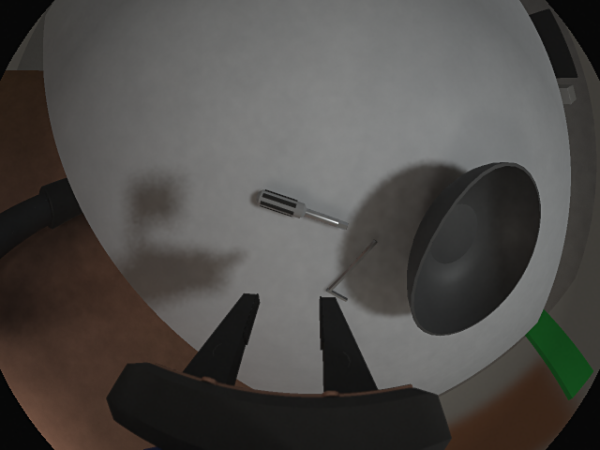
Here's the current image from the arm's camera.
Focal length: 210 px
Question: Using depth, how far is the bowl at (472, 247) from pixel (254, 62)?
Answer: Approximately 32.6 centimeters.

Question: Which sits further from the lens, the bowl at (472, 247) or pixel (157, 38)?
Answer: The bowl at (472, 247).

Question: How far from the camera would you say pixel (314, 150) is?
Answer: Approximately 17.5 centimeters.

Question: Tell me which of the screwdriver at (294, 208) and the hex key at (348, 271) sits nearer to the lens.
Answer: The screwdriver.

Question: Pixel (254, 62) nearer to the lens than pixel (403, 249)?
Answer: Yes.

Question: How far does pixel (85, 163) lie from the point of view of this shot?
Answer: Approximately 17.2 centimeters.

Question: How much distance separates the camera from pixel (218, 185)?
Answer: Approximately 18.7 centimeters.

